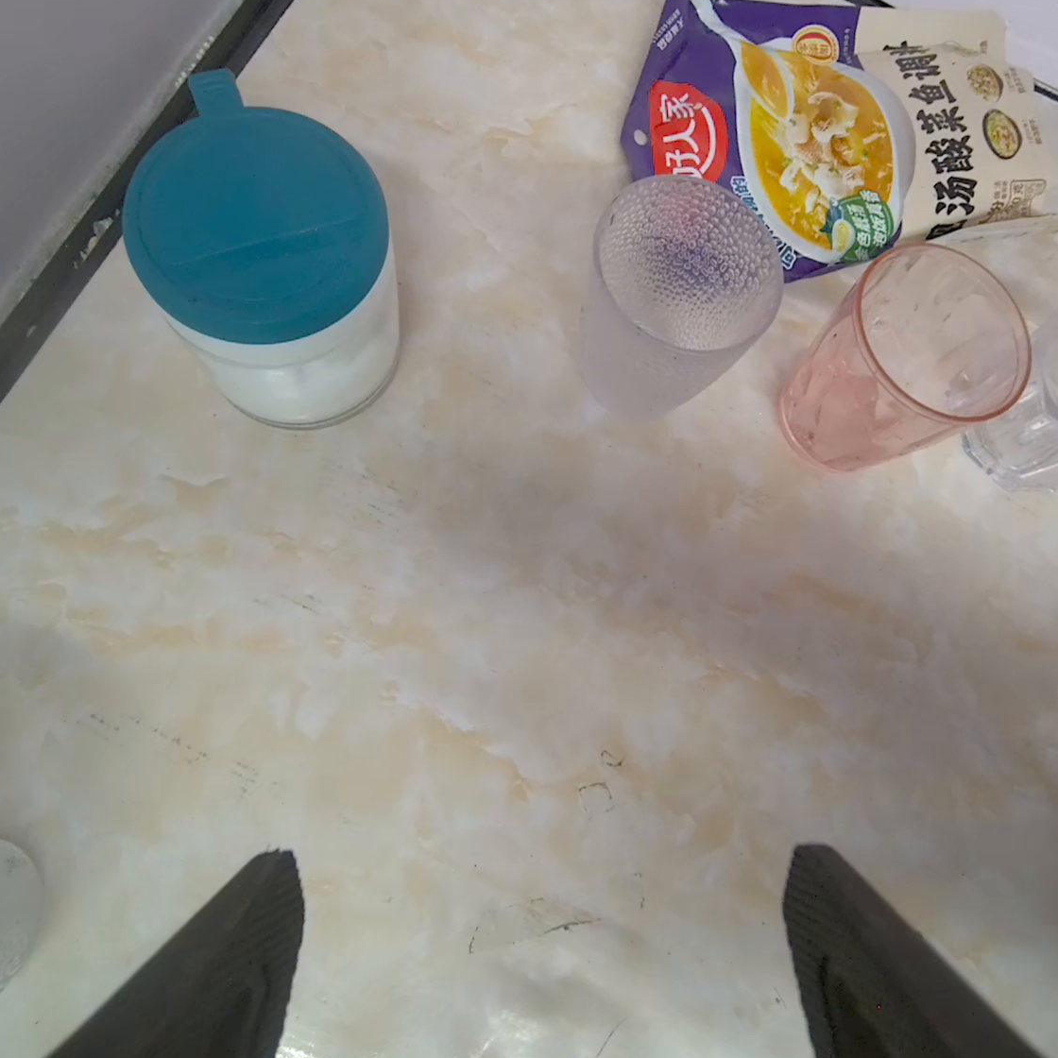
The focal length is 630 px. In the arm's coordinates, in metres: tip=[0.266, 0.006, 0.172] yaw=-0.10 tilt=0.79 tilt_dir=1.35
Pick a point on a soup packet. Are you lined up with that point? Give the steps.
Soup packet: at (828, 136)
Going straight down, the gripper lands at: (483, 805)
Gap right in the picture: about 0.182 m
Gap up in the picture: about 0.317 m
Picture right, in the arm's axes = (cos(yaw), sin(yaw)) = (cos(-0.10), sin(-0.10)) = (0.995, -0.100)
Picture up, in the arm's axes = (-sin(yaw), cos(yaw)) = (0.100, 0.995)
Move = gap right * picture right + gap up * picture up = 0.182 * (0.995, -0.100) + 0.317 * (0.100, 0.995) = (0.213, 0.297) m
Goal = tip + move = (0.266, 0.006) + (0.213, 0.297) = (0.479, 0.303) m
Length of the move = sqrt(0.213^2 + 0.297^2) = 0.365 m
Lined up (within 0.02 m)? 0.365 >= 0.02, so no
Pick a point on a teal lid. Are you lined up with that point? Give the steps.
Teal lid: at (260, 245)
Going straight down, the gripper lands at: (483, 805)
Gap right in the picture: about -0.080 m
Gap up in the picture: about 0.167 m
Picture right, in the arm's axes = (cos(yaw), sin(yaw)) = (cos(-0.10), sin(-0.10)) = (0.995, -0.100)
Picture up, in the arm's axes = (-sin(yaw), cos(yaw)) = (0.100, 0.995)
Move = gap right * picture right + gap up * picture up = -0.080 * (0.995, -0.100) + 0.167 * (0.100, 0.995) = (-0.063, 0.174) m
Goal = tip + move = (0.266, 0.006) + (-0.063, 0.174) = (0.203, 0.180) m
Length of the move = sqrt((-0.063)^2 + 0.174^2) = 0.185 m
Lined up (within 0.02 m)? 0.185 >= 0.02, so no
